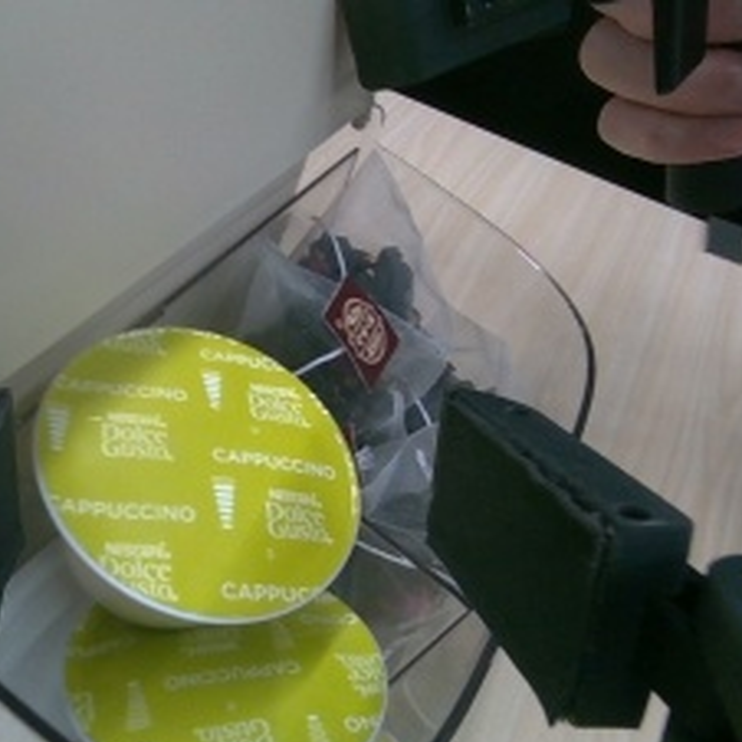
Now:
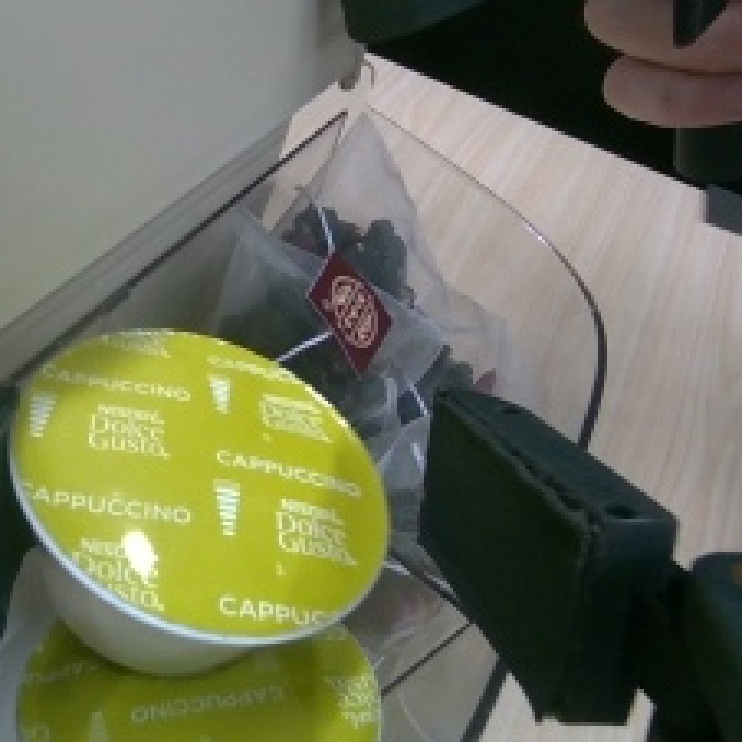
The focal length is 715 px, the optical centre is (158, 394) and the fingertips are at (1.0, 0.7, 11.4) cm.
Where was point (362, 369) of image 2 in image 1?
[372, 383]
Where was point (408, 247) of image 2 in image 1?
[415, 273]
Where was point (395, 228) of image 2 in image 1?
[403, 255]
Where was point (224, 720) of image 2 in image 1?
[248, 688]
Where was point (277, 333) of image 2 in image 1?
[294, 349]
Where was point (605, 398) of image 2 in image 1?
[599, 417]
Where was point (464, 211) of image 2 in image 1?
[469, 241]
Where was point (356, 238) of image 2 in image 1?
[366, 264]
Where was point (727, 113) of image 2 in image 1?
[711, 151]
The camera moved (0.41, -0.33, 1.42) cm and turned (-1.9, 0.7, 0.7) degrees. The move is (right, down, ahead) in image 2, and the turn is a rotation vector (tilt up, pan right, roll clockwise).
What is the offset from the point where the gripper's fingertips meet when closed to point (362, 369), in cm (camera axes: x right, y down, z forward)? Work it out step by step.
Match in image 1: (372, 383)
Lens distortion: small, but there's too little parallax to triangulate reliably
Depth: about 14.1 cm
Right of the camera = (x - centre x) * depth / focal length = (362 - 158) * 14.1 / 715 = 4.0 cm
Down from the camera = (y - centre y) * depth / focal length = (369 - 394) * 14.1 / 715 = -0.5 cm
From the fingertips = (right, down, depth) - fingertips = (4.0, -0.5, 14.1) - (1.0, 0.7, 11.4) = (3.0, -1.2, 2.7) cm
Between the fingers? no
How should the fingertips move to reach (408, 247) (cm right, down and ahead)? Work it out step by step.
Match in image 1: (415, 273)
Lens distortion: small
With the camera's turn undone = (415, 273) rotated by (1.9, -0.7, -0.7) degrees = (405, 246)
Parallax in x = 405 - 408 = -3 px, too small to triangulate
Depth: about 16.4 cm
Right of the camera = (x - centre x) * depth / focal length = (408 - 158) * 16.4 / 715 = 5.7 cm
Down from the camera = (y - centre y) * depth / focal length = (247 - 394) * 16.4 / 715 = -3.4 cm
From the fingertips = (right, down, depth) - fingertips = (5.7, -3.4, 16.4) - (1.0, 0.7, 11.4) = (4.7, -4.1, 5.0) cm
Between the fingers? no
